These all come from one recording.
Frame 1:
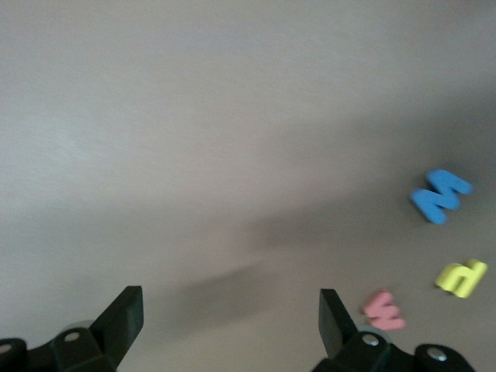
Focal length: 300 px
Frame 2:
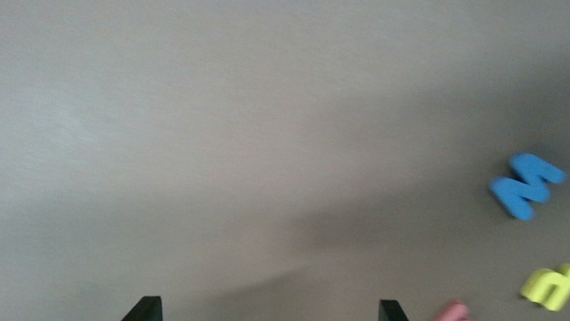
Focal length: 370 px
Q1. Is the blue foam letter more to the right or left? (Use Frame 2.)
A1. right

